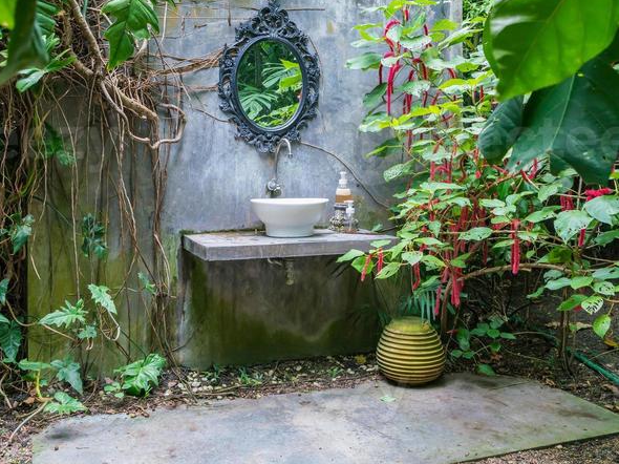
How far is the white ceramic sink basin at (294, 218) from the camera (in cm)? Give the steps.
Edge pixels: (251, 203), (328, 203)
Physical size ~ 36.1 cm
Size in pixels = 328 - 251 = 77 px
Focal length ~ 690 px
Distance from the camera = focal length * physical size / size in pixels = 690 * 36.1 / 77 = 323.5 cm
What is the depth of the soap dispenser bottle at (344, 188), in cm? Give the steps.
Edge pixels: (344, 170), (343, 206)
Physical size ~ 18.4 cm
Size in pixels = sqrt((344 - 343)**2 + (206 - 170)**2) = 36 px
Distance from the camera = focal length * physical size / size in pixels = 690 * 18.4 / 36 = 352.7 cm
